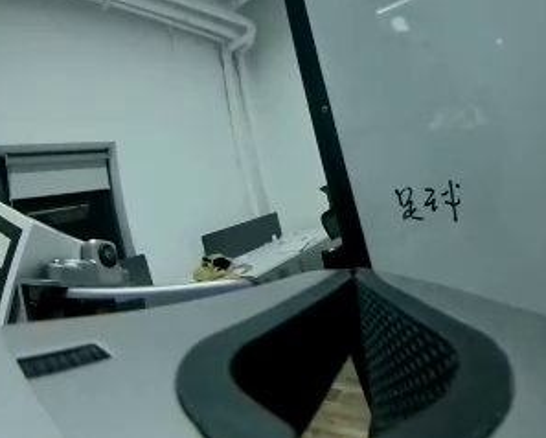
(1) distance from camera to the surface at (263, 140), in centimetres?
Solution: 261.4 cm.
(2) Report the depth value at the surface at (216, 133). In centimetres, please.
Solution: 242.4 cm.
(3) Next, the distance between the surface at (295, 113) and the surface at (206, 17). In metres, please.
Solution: 1.171 m.
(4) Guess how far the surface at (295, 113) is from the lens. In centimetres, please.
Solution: 234.9 cm.
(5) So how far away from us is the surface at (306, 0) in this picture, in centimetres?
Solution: 19.8 cm.
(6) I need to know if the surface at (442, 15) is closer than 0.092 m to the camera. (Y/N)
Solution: N.
